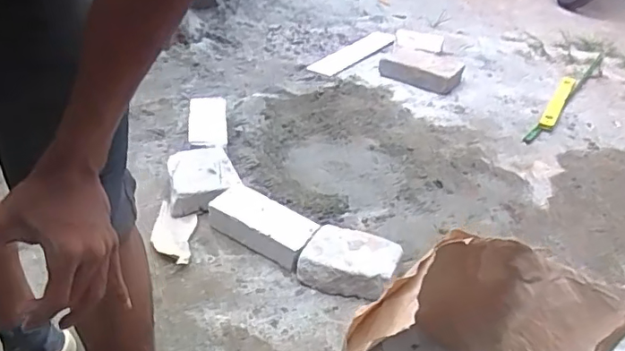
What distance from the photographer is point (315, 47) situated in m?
2.270

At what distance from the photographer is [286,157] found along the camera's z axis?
5.150ft

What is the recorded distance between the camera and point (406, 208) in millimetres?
1427

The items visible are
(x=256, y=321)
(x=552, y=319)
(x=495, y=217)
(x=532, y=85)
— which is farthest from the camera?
(x=532, y=85)

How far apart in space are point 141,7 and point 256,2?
2262 mm

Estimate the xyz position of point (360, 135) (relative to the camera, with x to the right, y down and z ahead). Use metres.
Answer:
(0.152, -0.127, 1.689)

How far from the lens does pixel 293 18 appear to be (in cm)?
254.2

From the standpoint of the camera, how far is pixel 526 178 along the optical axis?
1572mm

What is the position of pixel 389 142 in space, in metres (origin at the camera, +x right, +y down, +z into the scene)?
(0.245, -0.103, 1.678)

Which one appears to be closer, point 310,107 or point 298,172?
point 298,172

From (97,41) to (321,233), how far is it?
0.795 m

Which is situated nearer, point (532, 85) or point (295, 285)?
point (295, 285)

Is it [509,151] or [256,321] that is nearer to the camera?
[256,321]

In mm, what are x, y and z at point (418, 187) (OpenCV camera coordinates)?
(302, 34, 1512)

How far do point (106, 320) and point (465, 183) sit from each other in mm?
1156

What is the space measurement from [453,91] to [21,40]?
173.3 centimetres

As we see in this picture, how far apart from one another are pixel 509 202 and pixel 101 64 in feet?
4.143

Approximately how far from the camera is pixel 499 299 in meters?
0.821

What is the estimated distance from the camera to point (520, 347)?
80.8 cm

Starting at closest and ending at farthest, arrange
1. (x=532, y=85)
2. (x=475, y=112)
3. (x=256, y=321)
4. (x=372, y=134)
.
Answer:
(x=256, y=321) < (x=372, y=134) < (x=475, y=112) < (x=532, y=85)

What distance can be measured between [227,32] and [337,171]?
3.278ft

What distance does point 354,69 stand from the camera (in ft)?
6.921

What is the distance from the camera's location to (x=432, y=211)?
142.1cm
